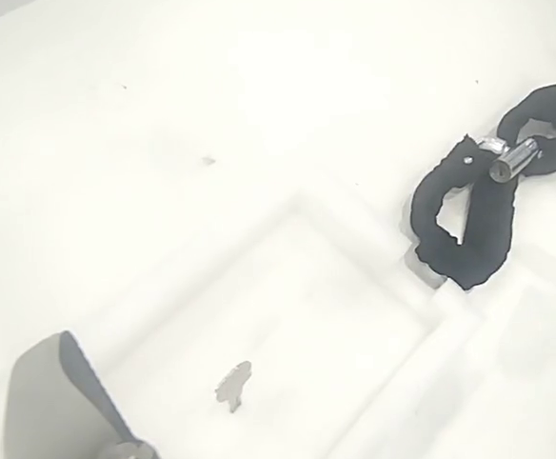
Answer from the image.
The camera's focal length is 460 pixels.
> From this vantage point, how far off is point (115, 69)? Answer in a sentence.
Its depth is about 0.380 metres.
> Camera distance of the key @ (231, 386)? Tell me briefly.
0.262 metres from the camera.
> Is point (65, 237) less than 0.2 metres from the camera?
No
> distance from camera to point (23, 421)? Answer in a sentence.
Its depth is about 0.095 metres.
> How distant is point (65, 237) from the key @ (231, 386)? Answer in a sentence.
It's about 0.141 metres.
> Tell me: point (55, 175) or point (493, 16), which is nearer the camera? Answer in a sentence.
That's point (55, 175).
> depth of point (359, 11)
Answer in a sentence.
I'd say 0.444 metres.
